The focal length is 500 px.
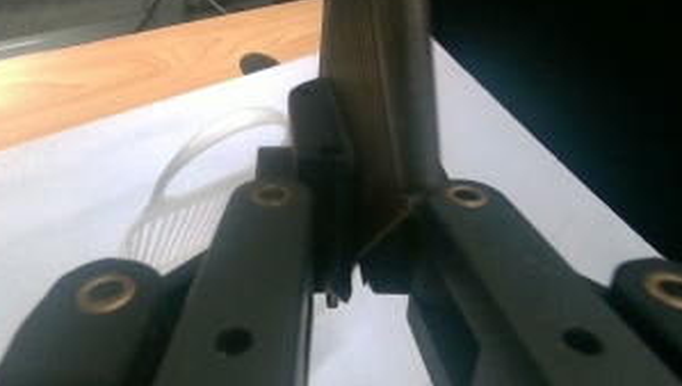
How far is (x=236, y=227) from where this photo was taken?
0.074 metres

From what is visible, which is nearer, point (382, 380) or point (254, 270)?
point (254, 270)

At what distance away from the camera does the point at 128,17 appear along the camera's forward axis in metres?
1.390

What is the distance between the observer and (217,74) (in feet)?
1.562

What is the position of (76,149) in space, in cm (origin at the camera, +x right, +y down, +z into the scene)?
(-19.1, -3.1, 34.3)

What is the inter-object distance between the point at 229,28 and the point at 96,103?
0.186 metres

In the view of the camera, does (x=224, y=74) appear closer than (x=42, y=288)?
No

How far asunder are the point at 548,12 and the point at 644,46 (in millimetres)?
123

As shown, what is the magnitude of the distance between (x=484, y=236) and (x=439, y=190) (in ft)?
0.042

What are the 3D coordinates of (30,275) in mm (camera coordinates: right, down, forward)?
(-186, 49, 286)

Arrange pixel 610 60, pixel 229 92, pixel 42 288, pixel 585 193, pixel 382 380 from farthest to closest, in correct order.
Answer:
pixel 610 60
pixel 585 193
pixel 229 92
pixel 382 380
pixel 42 288

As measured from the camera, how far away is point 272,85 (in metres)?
0.470

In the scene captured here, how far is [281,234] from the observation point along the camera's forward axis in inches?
2.87

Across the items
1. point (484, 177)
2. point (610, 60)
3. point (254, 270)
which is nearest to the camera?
point (254, 270)

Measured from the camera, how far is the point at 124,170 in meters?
0.351

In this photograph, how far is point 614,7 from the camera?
635 millimetres

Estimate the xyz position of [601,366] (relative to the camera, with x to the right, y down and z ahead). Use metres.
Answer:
(0.026, 0.018, 0.053)

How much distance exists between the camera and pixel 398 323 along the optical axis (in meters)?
0.379

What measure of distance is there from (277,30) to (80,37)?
3.201 feet

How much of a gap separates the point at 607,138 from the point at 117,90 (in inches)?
25.37

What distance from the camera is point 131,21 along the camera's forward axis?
138.6 centimetres

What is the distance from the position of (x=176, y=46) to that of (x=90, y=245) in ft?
0.794

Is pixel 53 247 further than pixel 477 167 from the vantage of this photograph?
No
